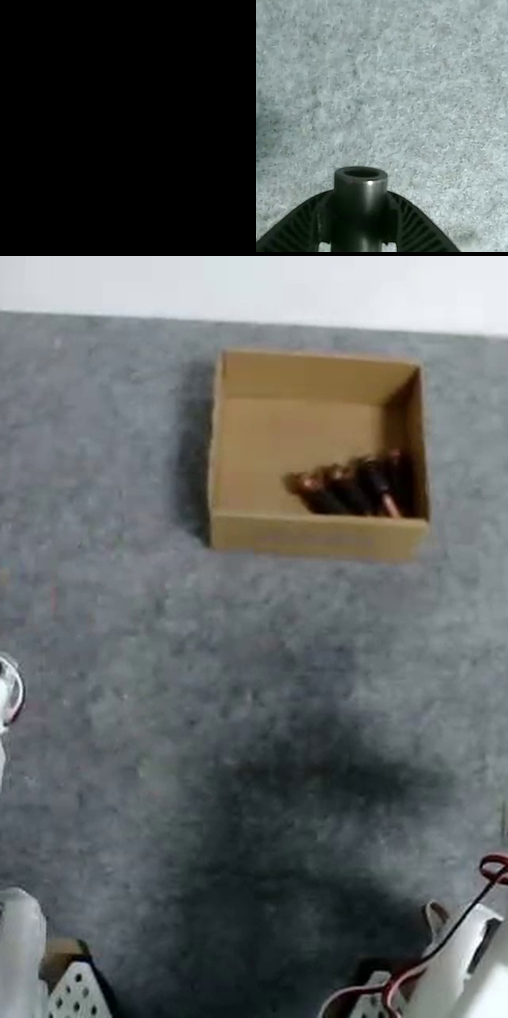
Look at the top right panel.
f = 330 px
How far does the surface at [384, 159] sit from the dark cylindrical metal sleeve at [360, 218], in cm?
Roughly 8.8 cm in a straight line.
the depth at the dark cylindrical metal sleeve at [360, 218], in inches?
Roughly 4.5 in.
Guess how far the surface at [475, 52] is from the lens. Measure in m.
Around 0.218 m.
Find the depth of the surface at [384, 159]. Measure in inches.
I'd say 7.9 in.
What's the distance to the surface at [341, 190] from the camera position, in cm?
Roughly 11.5 cm.
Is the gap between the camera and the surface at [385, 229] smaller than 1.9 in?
no
